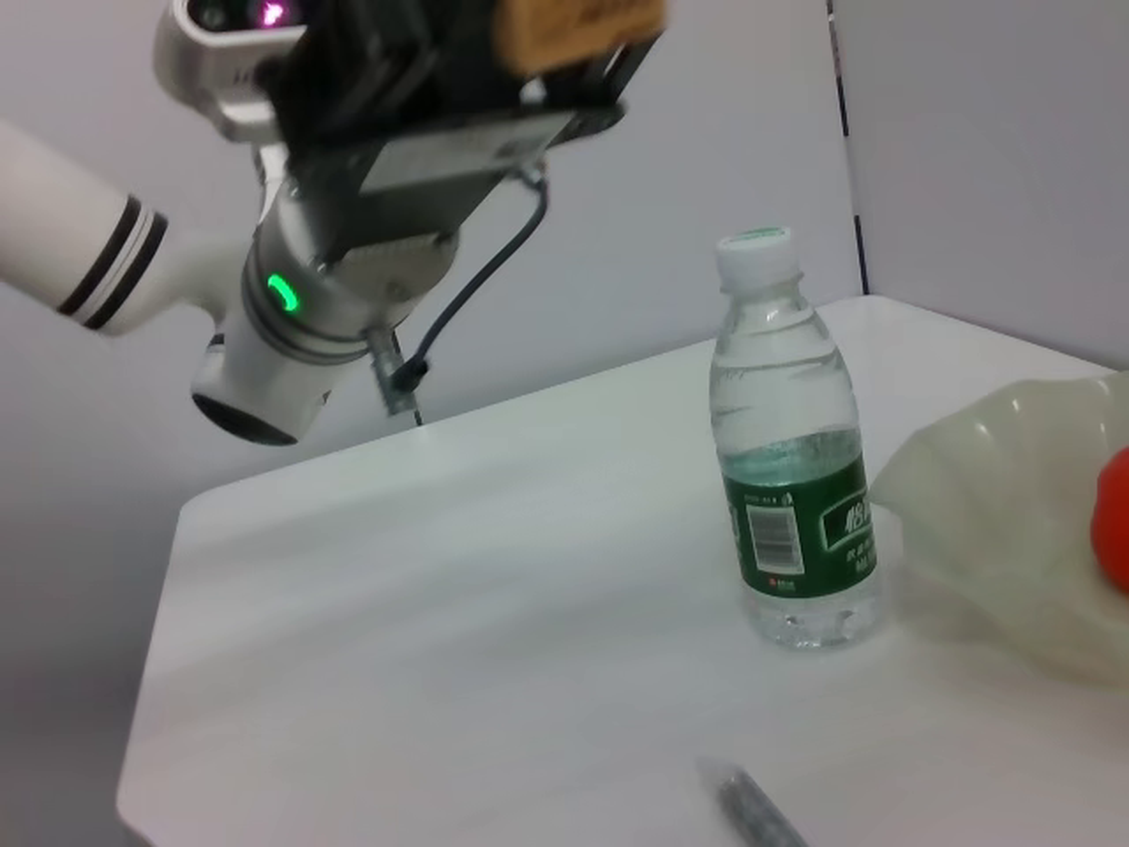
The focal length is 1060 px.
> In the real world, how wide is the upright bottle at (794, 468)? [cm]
6 centimeters.
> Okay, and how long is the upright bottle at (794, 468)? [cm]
18 centimeters.
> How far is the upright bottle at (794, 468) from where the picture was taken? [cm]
43 centimeters.
